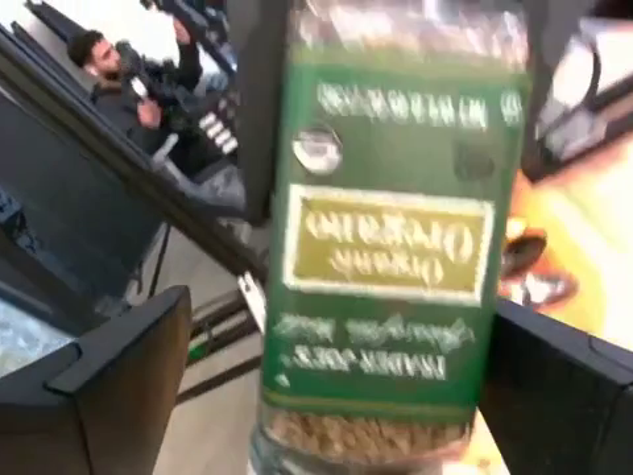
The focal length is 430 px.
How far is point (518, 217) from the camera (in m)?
0.49
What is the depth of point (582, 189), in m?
0.47
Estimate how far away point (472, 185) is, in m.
0.07
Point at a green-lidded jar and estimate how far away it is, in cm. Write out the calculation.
Position in the image: (405, 81)
Edge pixels: (273, 225), (499, 245)
Apparent size = sqrt((499 - 273)^2 + (245 - 225)^2) = 227 px
Actual size ≈ 4.0 cm
Distance = focal length * actual size / apparent size = 430 * 4.0 / 227 = 7.6 cm
